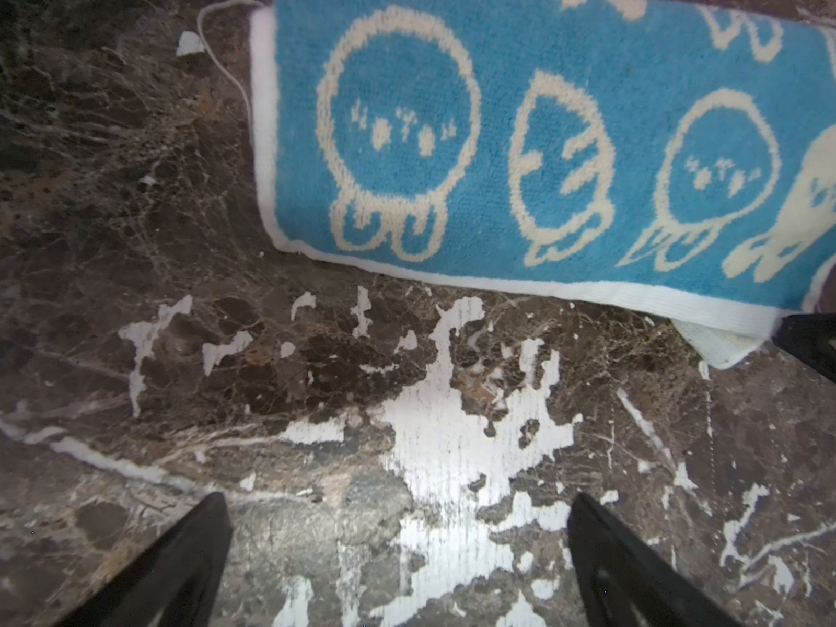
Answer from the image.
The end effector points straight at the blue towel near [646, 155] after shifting 8.5 centimetres to the right and 7.9 centimetres up.
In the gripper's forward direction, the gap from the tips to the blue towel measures 6.4 centimetres.
